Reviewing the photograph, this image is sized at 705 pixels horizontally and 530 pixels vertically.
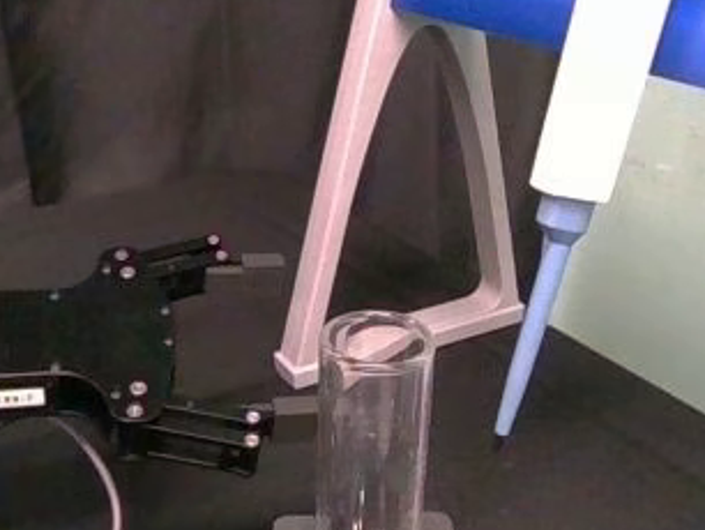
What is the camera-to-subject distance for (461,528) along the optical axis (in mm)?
424

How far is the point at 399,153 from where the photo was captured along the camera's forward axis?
2.861ft

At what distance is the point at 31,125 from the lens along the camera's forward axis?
2.374 feet

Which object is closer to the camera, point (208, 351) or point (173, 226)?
point (208, 351)

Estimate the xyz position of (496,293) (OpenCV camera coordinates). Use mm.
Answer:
(92, 18, 593)

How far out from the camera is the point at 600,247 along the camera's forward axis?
95.6cm

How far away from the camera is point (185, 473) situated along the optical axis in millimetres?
445

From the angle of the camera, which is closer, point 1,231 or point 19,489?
point 19,489

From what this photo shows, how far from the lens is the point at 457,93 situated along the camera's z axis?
0.512m

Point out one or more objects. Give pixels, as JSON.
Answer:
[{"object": "tube", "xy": [369, 459]}]

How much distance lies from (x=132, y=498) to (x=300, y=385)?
0.124 metres

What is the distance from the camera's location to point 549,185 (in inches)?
12.80

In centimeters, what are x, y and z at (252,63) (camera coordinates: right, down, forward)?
(-8.9, -17.9, 79.7)

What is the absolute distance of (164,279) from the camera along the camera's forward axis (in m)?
0.373

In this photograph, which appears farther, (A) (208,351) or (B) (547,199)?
(A) (208,351)

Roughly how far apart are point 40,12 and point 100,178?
15.4 cm

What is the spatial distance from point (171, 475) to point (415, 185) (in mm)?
513
